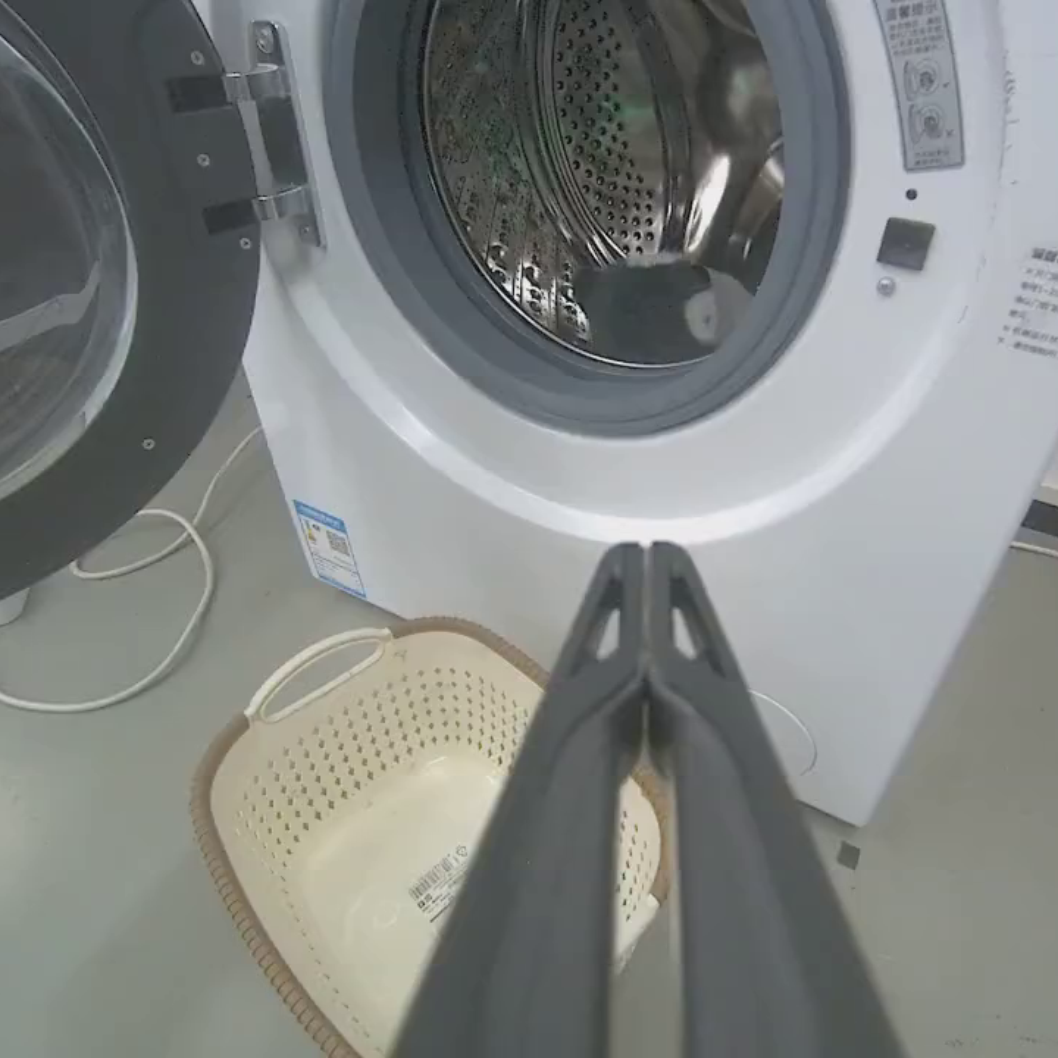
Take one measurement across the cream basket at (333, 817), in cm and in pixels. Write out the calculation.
Real size ≈ 25.5 cm
Opposite edges: (266, 975), (418, 620)
Apparent size = √((418 - 266)² + (975 - 620)²) = 386 px
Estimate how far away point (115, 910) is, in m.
0.542
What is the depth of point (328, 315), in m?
0.558
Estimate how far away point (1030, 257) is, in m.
0.305
